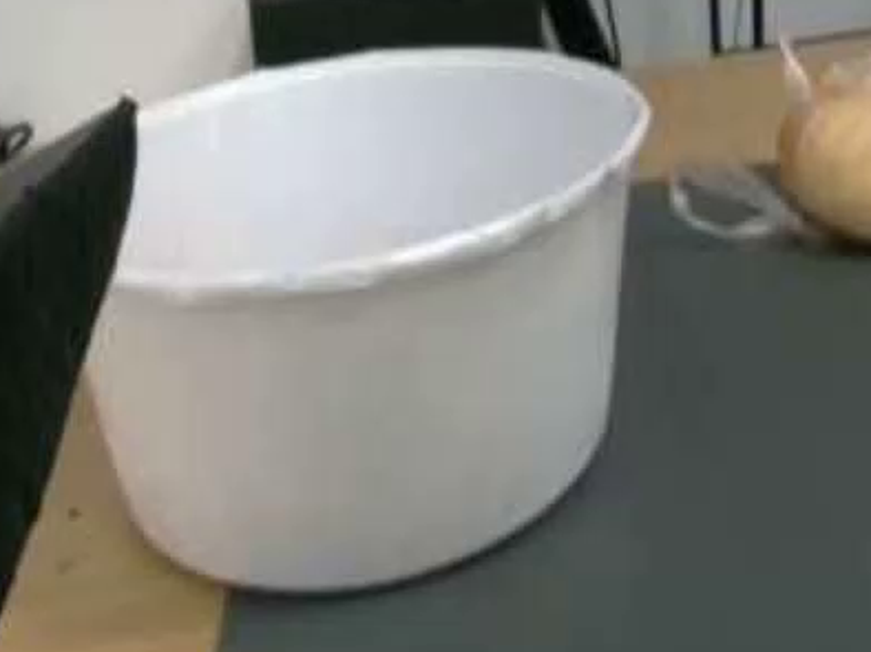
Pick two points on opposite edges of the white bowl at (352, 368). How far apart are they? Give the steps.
True size ≈ 21.5 cm
Opposite edges: (321, 588), (397, 54)
Size in pixels = √((397 − 321)² + (588 − 54)²) = 539 px
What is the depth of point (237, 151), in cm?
48.7
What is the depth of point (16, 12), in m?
0.844
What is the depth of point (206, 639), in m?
0.338
